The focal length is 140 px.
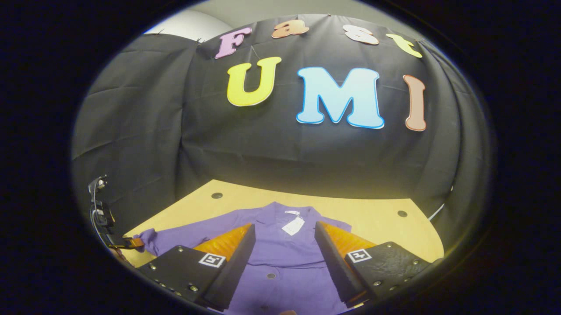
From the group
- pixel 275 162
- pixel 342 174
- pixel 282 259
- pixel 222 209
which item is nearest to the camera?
pixel 282 259

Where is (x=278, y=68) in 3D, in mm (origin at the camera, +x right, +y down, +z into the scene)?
(-16, -504, 538)

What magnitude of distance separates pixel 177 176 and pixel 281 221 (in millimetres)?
863

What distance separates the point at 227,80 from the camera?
61.6 centimetres

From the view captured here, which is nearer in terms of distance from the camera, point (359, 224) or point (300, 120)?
point (359, 224)

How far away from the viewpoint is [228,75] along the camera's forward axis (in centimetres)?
60.8

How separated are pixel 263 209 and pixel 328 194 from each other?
30.9cm

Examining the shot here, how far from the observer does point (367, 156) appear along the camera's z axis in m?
0.506

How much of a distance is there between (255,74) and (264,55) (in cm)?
15.0

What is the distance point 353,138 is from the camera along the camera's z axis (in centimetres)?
50.4

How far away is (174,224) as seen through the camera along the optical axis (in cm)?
34.3

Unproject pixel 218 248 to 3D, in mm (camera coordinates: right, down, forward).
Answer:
(-52, 81, 86)

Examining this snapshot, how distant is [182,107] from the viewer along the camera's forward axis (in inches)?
30.01

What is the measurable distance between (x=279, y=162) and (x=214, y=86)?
64.2 cm

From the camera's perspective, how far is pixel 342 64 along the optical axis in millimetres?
434

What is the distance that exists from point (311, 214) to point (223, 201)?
0.362 metres

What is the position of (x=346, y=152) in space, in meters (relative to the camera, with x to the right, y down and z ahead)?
(0.265, -0.041, 0.529)

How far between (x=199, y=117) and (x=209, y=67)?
0.405 metres

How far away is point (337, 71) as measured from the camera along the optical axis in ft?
1.484

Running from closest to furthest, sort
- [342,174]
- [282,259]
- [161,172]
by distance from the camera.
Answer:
[282,259] < [342,174] < [161,172]

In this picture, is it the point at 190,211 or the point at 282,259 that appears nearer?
the point at 282,259

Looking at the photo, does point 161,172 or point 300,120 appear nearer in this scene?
point 300,120

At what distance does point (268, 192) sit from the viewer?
64.4 centimetres
